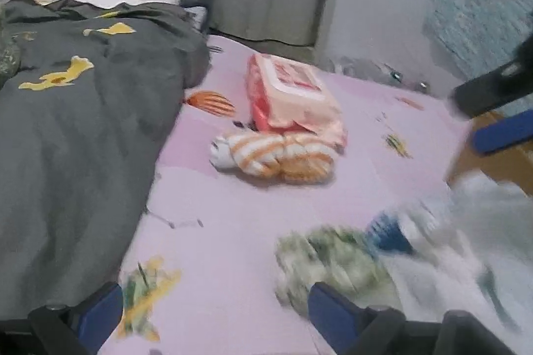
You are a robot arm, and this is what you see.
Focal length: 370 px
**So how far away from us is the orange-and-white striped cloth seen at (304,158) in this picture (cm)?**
Around 36.5 centimetres.

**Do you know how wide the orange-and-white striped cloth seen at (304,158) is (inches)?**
Around 1.7 inches.

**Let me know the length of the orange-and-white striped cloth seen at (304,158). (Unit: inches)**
Around 5.1 inches.

